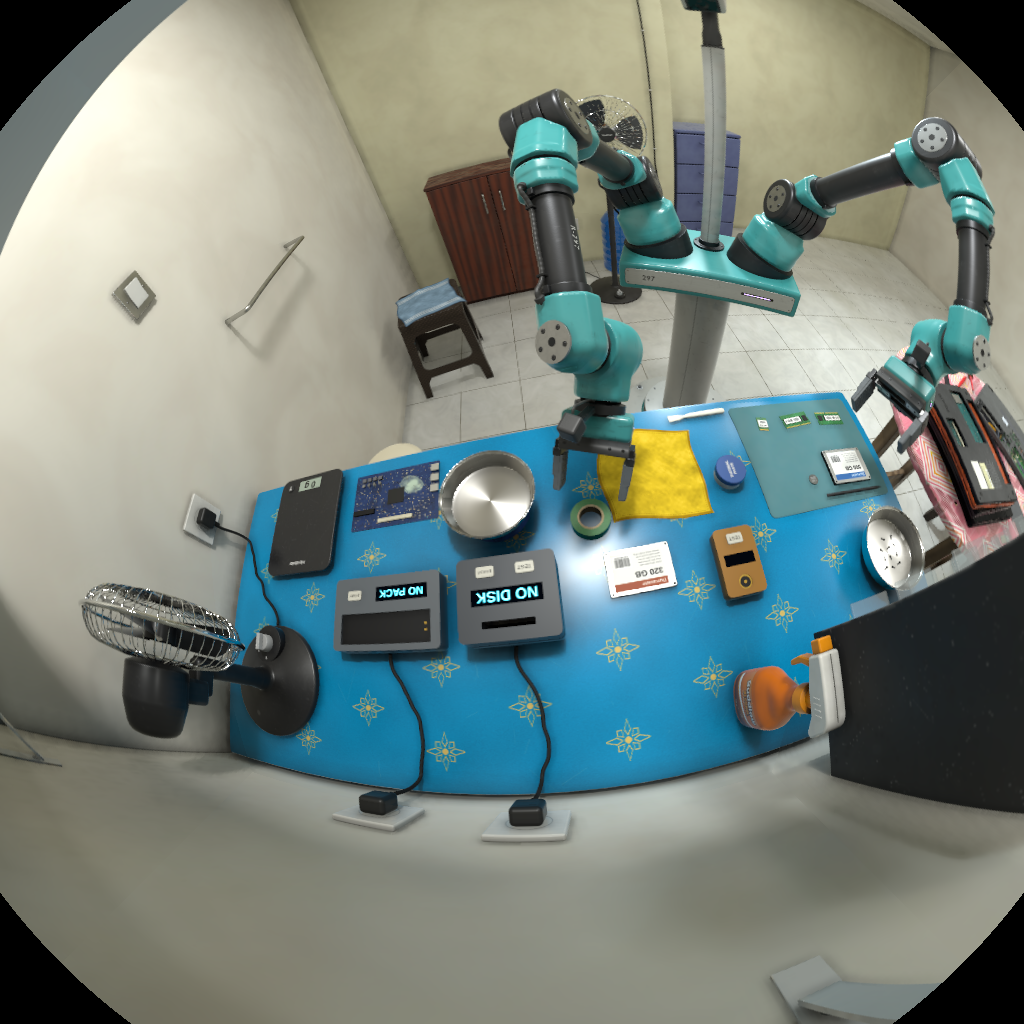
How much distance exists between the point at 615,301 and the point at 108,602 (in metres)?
2.373

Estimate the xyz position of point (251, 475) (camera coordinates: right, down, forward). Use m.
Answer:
(-0.641, -0.090, 0.795)

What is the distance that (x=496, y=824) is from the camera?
0.312 metres

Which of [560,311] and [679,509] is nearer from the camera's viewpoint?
[560,311]

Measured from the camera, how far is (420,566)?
2.026 ft

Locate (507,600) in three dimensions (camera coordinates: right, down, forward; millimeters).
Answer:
(-6, 118, 504)

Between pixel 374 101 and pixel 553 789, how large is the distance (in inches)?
108.47

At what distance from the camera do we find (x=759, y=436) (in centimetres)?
58.6

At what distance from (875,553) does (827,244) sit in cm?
367.1

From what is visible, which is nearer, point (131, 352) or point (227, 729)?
point (131, 352)

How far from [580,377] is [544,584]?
0.272m

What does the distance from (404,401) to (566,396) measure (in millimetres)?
823

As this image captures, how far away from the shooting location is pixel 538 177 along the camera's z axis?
33.1 centimetres

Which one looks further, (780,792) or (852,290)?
(852,290)

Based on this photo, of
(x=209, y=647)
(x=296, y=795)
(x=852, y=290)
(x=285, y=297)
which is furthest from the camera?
(x=852, y=290)

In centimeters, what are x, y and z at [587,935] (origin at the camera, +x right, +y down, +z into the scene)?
(4.2, 23.5, 11.6)

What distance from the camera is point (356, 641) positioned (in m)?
0.548

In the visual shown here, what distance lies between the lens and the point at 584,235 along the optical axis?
202.8 cm

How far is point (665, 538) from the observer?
0.552 metres

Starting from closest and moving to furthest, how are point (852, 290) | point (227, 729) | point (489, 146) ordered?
point (227, 729) → point (489, 146) → point (852, 290)

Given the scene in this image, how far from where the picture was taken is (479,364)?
176.3 cm

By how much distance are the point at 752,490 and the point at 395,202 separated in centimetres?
243.0

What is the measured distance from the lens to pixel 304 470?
3.340ft
